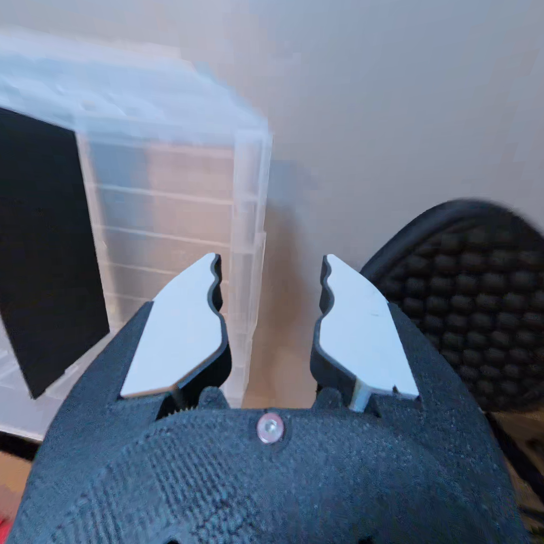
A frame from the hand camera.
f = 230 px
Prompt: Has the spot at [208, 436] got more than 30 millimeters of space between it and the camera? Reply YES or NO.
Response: YES

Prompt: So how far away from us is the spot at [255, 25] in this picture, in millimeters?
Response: 140 millimeters.

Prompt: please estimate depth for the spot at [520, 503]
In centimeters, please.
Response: Somewhere near 116.3 centimeters.

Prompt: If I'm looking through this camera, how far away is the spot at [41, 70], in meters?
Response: The camera is 0.109 meters from the spot at [41, 70].

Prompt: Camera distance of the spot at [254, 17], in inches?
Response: I'd say 5.5 inches.

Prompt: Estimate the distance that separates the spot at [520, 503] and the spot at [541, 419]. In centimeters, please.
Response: approx 56.4 centimeters

